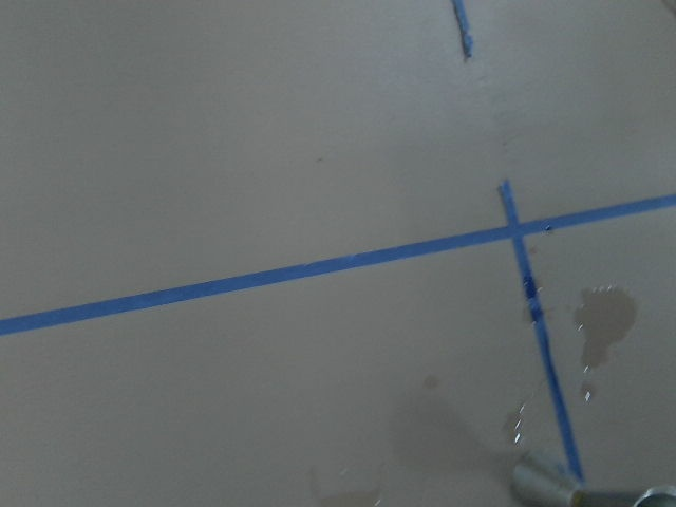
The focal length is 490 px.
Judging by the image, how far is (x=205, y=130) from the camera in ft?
1.179

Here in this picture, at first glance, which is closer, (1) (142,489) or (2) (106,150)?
(1) (142,489)

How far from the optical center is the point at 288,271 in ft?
1.151

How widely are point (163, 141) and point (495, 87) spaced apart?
0.269 meters

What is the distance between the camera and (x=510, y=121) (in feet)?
1.328

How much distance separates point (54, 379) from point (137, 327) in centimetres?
5.9

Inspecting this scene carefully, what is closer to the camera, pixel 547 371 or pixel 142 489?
pixel 142 489

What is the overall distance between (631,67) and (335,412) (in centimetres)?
39.4

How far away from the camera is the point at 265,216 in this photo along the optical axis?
0.355 m

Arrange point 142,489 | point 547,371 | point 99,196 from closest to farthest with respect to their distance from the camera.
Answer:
point 142,489
point 99,196
point 547,371

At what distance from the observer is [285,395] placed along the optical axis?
33.5cm

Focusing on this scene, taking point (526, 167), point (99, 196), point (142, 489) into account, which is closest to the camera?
point (142, 489)

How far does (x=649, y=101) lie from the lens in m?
0.433

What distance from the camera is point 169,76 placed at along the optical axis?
36.2cm

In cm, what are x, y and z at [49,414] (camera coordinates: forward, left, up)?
(30.9, 18.3, -10.0)

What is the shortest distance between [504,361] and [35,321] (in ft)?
1.069

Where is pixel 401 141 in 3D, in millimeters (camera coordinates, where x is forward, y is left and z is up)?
(385, -50, 90)

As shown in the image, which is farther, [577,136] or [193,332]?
[577,136]

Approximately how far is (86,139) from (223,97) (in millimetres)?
101

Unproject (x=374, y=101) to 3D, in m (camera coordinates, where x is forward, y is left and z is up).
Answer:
(0.387, -0.028, 0.122)

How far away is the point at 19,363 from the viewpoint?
1.021ft

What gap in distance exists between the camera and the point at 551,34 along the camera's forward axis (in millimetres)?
428

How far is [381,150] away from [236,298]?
0.517ft
